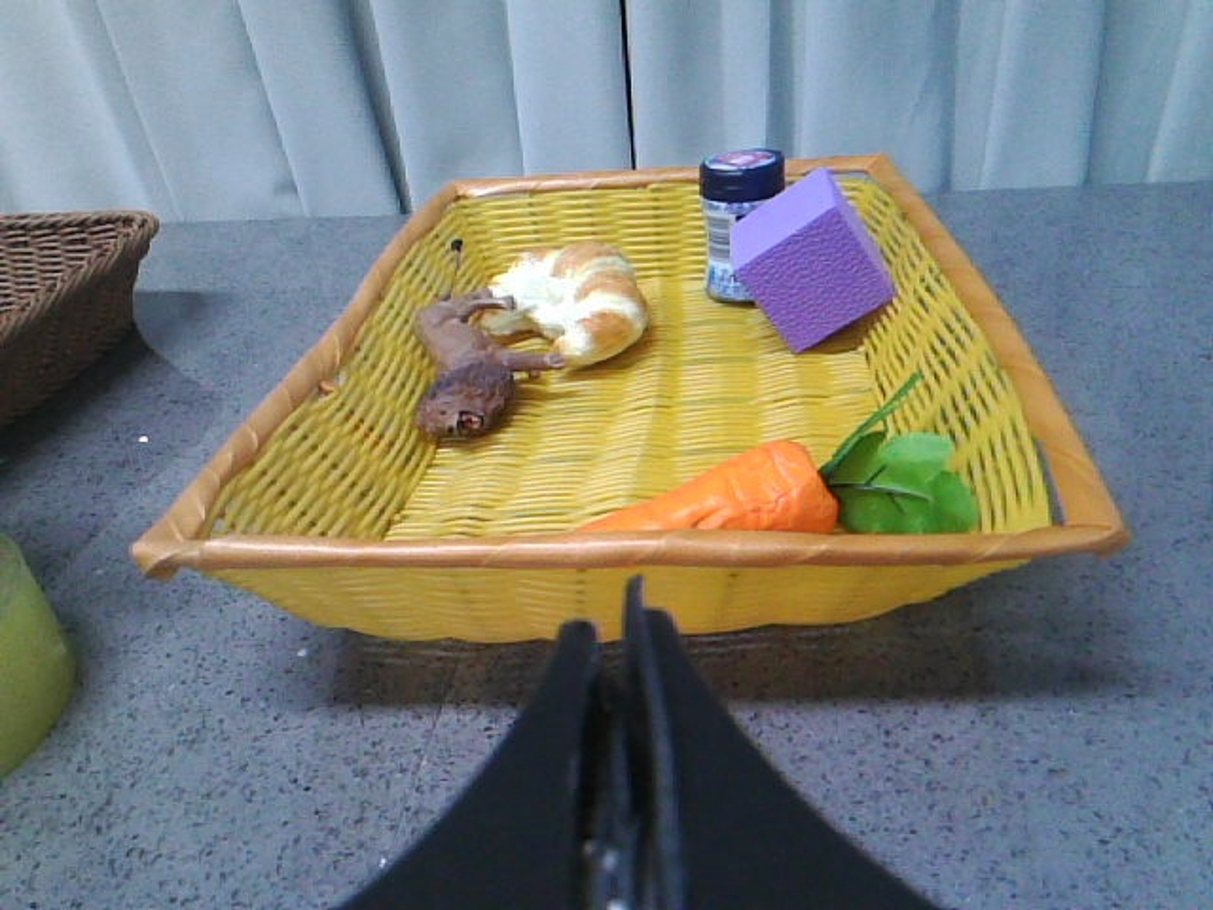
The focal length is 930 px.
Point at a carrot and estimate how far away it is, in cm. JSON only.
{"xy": [768, 488], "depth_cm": 32.5}
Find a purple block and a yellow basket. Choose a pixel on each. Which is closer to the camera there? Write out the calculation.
Purple block: pixel (806, 256), depth ≈ 46.0 cm
Yellow basket: pixel (393, 567), depth ≈ 27.6 cm
Compare the depths: 27.6 < 46.0
Closer to the camera: yellow basket
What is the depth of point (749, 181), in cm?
51.3
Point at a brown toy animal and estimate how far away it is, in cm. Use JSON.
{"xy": [469, 397], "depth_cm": 43.9}
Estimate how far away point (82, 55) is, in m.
0.736
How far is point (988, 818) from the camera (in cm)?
27.4
